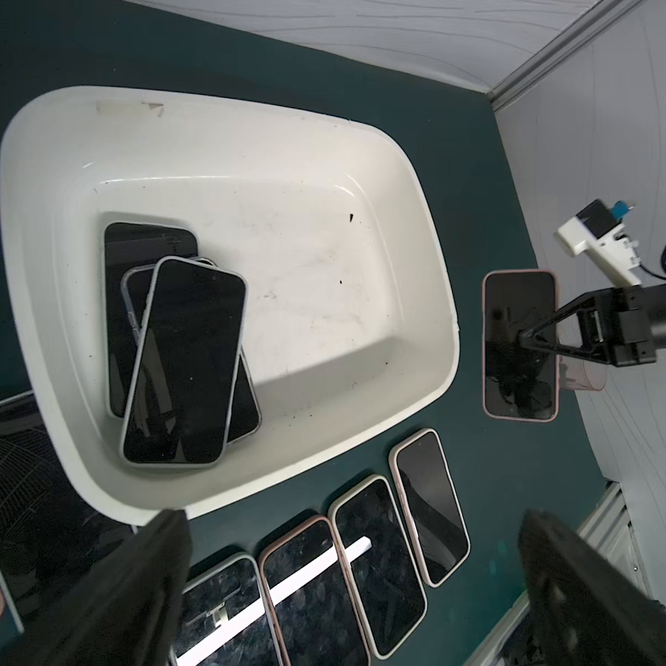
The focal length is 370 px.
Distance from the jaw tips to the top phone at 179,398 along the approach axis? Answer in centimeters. about 15.8 cm
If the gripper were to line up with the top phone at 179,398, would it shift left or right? left
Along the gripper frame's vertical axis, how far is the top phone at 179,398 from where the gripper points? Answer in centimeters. 8.1 cm down
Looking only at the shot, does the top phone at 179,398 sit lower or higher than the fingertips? higher
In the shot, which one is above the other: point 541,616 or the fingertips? the fingertips
